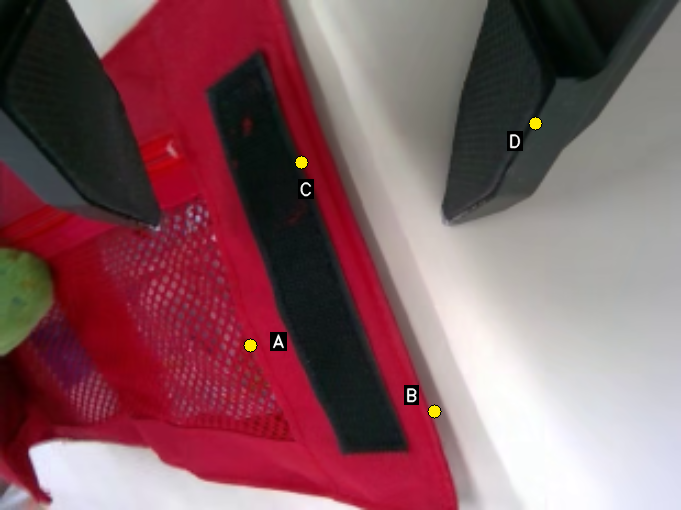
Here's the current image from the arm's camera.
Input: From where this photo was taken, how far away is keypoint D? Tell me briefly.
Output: 0.06 m from the camera.
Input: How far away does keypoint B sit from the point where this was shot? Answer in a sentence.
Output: I'd say 0.12 m.
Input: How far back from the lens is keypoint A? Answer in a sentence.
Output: The camera is 0.13 m from keypoint A.
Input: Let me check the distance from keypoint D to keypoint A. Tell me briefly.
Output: Approximately 0.10 m.
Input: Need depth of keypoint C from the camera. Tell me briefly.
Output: About 0.10 m.
